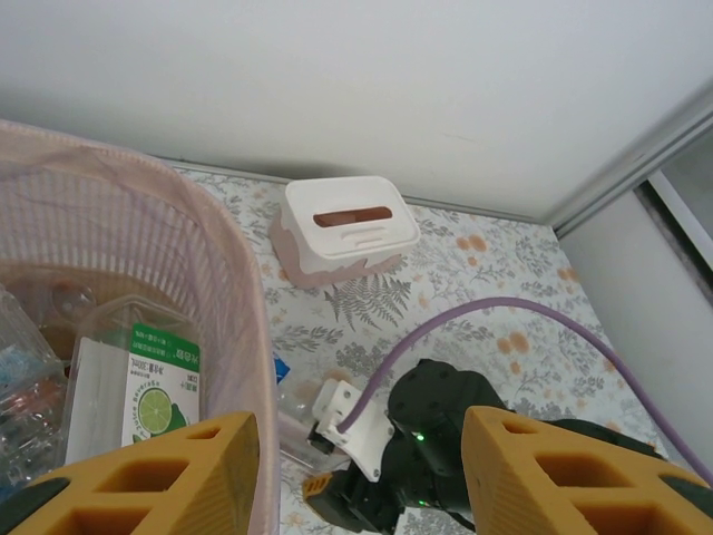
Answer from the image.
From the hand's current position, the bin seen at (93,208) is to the left.
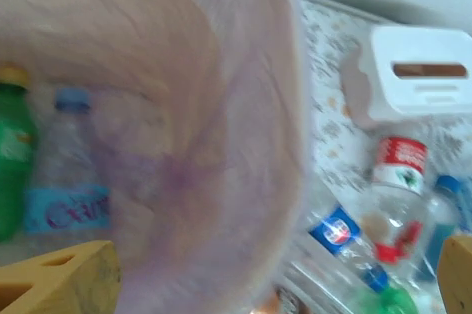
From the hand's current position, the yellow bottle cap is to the left.
